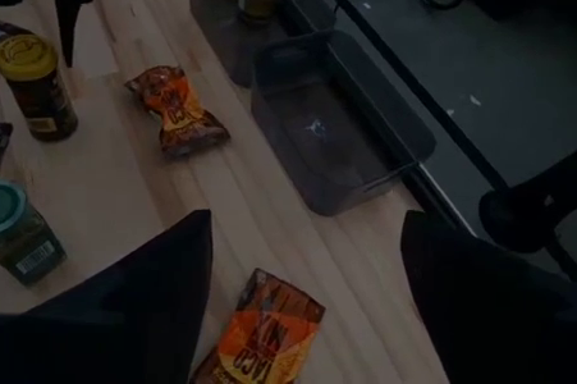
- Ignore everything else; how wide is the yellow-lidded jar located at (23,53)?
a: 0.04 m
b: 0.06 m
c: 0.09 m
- a
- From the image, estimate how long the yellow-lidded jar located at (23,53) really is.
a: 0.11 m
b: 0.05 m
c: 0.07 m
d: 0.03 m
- a
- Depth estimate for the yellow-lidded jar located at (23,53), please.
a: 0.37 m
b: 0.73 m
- a
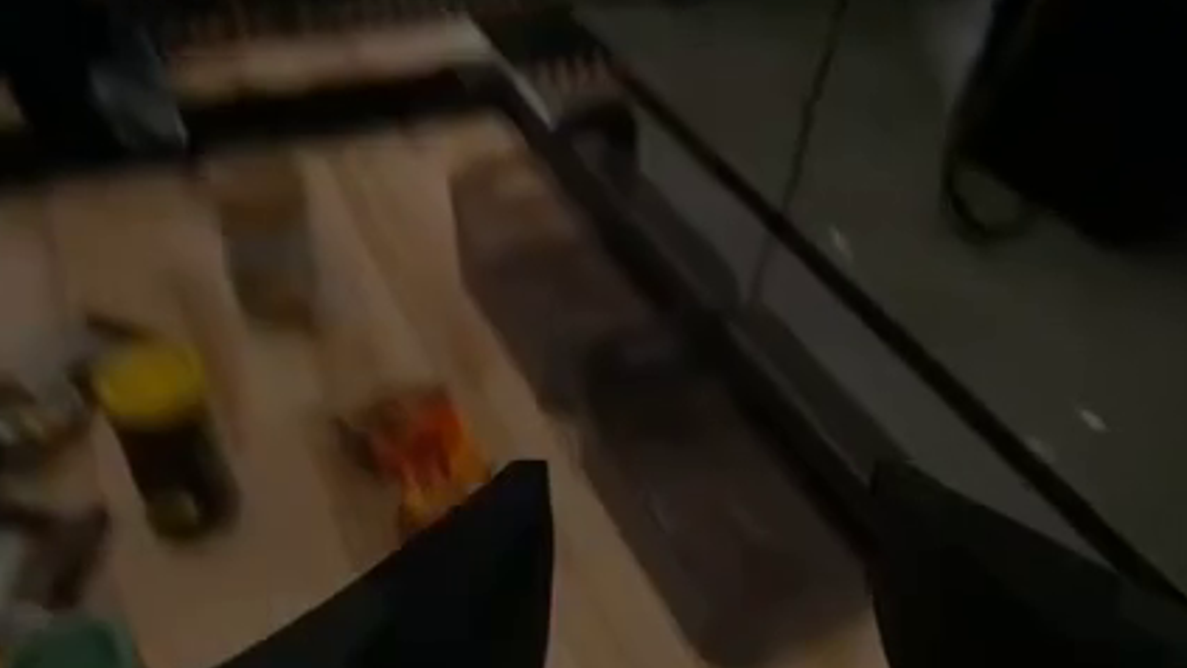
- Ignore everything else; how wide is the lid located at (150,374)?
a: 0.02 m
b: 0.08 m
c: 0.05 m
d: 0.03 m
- c
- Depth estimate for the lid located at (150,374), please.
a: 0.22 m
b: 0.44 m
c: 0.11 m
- b
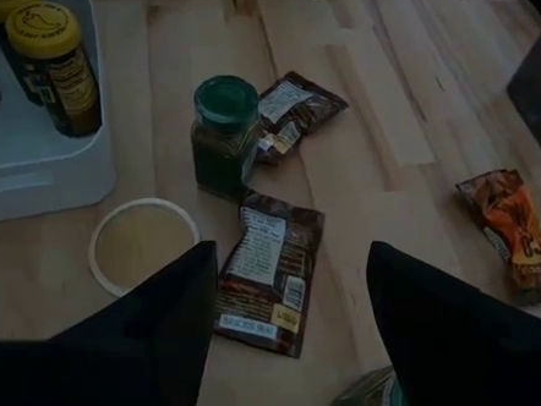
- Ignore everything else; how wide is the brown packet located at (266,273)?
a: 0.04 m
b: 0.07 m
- b
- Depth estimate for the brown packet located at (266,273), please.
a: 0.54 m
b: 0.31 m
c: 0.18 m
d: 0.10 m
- b
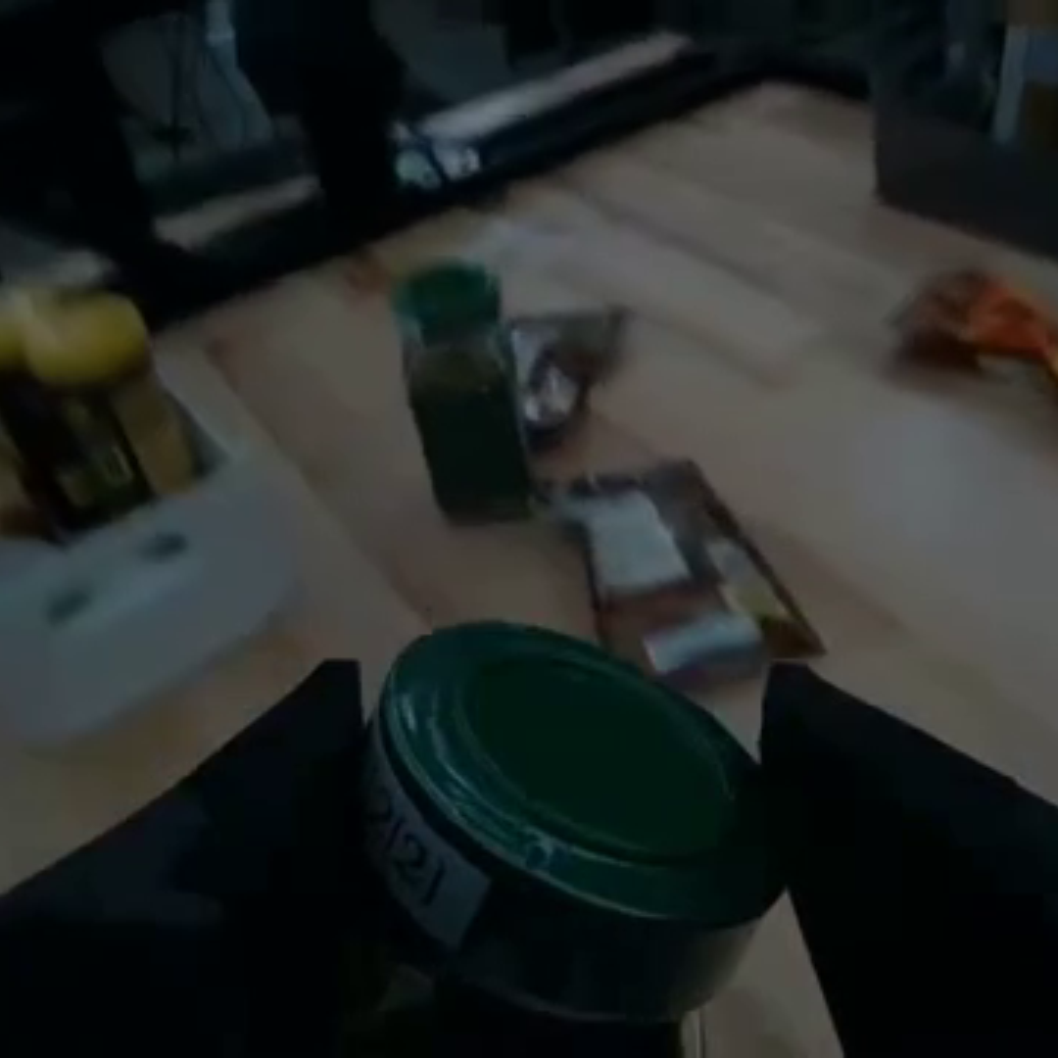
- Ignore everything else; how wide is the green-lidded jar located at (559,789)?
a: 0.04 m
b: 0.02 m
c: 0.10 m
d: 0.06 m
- a
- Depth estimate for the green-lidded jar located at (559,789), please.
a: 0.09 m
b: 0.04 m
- a
